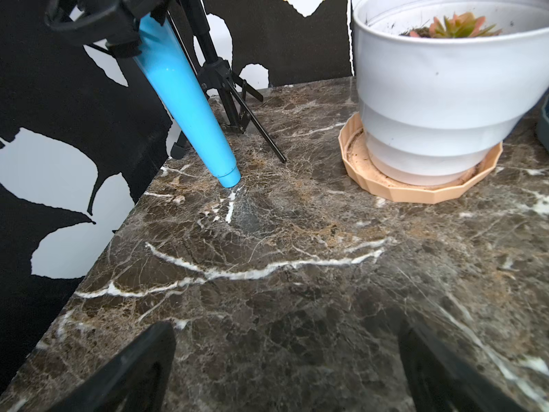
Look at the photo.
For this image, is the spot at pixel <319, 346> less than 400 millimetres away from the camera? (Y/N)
Y.

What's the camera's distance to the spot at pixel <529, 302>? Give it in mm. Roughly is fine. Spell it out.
One hundred thirty-four millimetres.

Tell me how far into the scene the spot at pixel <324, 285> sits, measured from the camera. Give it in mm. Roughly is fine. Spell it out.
One hundred seventy-two millimetres.

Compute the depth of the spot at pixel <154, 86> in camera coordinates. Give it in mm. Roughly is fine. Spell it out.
One hundred eighty-one millimetres.

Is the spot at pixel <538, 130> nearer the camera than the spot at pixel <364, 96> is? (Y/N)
N.

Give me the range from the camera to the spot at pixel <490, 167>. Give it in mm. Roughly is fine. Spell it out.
One hundred seventy-eight millimetres.

